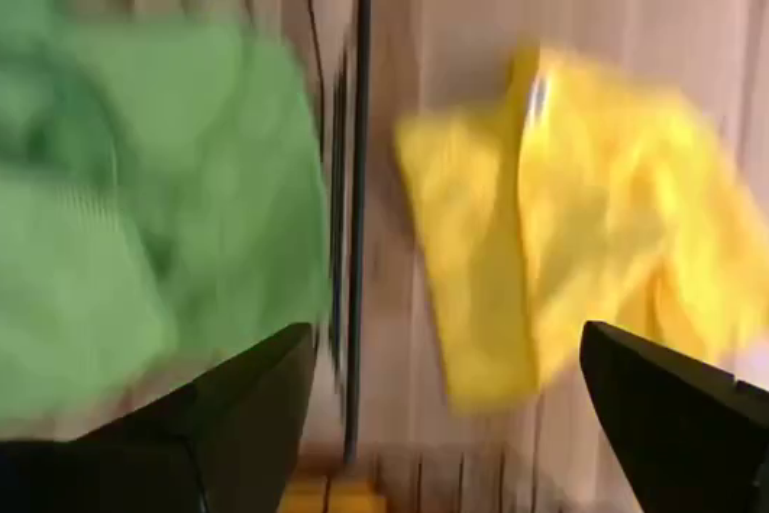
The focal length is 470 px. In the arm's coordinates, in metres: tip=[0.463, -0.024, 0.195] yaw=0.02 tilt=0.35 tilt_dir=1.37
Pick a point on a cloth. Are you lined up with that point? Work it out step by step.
Cloth: at (590, 222)
Going straight down, the gripper lands at: (401, 285)
Gap right in the image ≈ 0.111 m
Gap up in the image ≈ 0.040 m
Image right, in the arm's axes = (cos(yaw), sin(yaw)) = (cos(0.02), sin(0.02)) = (1.000, 0.020)
Image up, in the arm's axes = (-sin(yaw), cos(yaw)) = (-0.020, 1.000)
Move = gap right × image right + gap up × image up = 0.111 × (1.000, 0.020) + 0.040 × (-0.020, 1.000) = (0.110, 0.042) m
New position = tip + move = (0.463, -0.024) + (0.110, 0.042) = (0.573, 0.018) m
Distance to move = √(0.110² + 0.042²) = 0.118 m
Lined up (within 0.02 m)? 0.118 ≥ 0.02, so no
